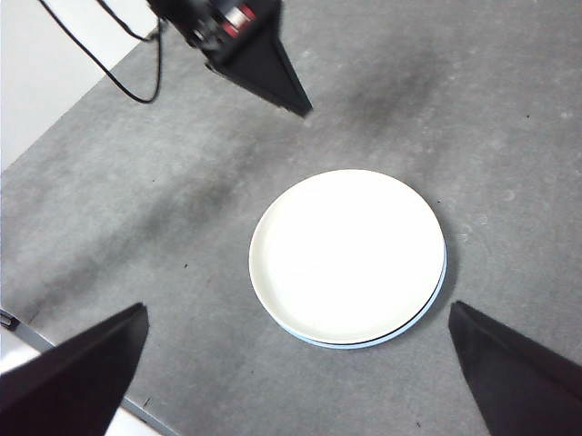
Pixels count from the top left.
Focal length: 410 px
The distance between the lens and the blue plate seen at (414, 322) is 0.38 m.
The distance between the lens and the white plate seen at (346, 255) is 0.45 m.
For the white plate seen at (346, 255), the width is 0.20 m.
